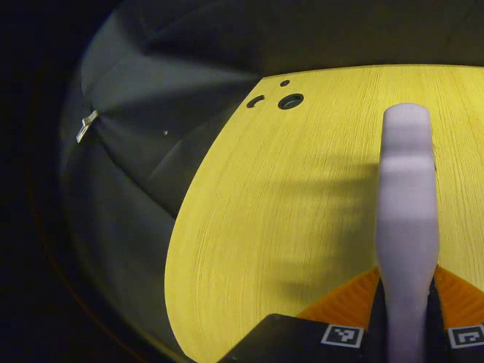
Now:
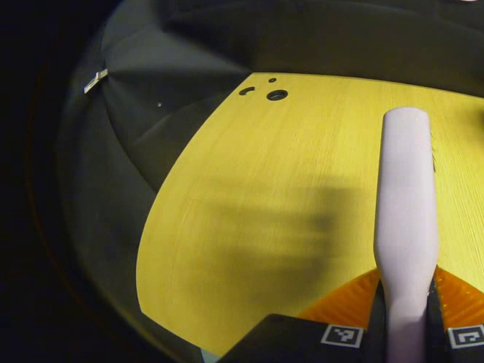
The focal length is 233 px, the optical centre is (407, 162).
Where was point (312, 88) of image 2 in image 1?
[334, 85]
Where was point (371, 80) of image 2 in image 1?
[410, 65]
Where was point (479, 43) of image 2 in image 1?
out of view
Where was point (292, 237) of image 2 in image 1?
hidden
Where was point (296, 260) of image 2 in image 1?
hidden
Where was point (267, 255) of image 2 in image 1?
hidden
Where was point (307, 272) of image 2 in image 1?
hidden
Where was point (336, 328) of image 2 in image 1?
on the gripper
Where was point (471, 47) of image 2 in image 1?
out of view
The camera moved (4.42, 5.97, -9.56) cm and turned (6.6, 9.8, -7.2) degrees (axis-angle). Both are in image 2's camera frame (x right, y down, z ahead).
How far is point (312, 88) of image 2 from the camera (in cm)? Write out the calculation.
Match in image 1: (334, 85)
Lens distortion: too large to triangulate
Depth by eye ≈ 48.7 cm
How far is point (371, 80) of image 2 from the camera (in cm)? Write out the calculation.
Match in image 1: (410, 65)
Lens distortion: too large to triangulate
Depth by eye ≈ 56.5 cm
